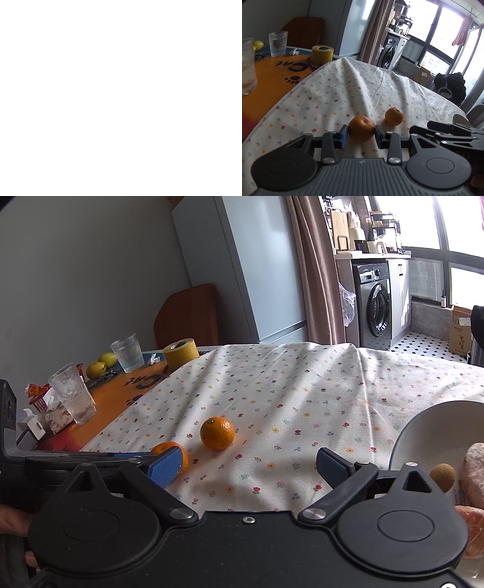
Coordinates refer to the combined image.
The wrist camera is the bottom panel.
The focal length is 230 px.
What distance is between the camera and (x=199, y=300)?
1.031 meters

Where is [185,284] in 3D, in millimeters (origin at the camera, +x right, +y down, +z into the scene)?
(-379, -670, 1202)

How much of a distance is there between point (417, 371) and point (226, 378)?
0.331 m

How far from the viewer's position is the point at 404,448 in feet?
0.501

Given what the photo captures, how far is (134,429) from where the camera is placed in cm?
32.9

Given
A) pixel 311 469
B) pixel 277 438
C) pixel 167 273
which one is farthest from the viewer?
pixel 167 273

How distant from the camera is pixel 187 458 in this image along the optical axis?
24.8cm

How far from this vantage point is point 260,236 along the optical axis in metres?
0.808

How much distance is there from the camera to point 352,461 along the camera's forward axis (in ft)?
0.633

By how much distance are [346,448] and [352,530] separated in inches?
7.12

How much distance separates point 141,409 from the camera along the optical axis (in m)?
0.369

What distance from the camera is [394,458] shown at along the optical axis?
0.469 feet

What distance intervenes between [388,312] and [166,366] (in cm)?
186.1

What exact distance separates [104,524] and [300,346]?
448 millimetres

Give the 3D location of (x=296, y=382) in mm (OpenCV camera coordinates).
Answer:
(69, -18, 319)

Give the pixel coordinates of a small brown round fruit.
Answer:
[443,474]

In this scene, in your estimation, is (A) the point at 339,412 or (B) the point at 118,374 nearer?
(A) the point at 339,412

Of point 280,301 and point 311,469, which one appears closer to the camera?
point 311,469
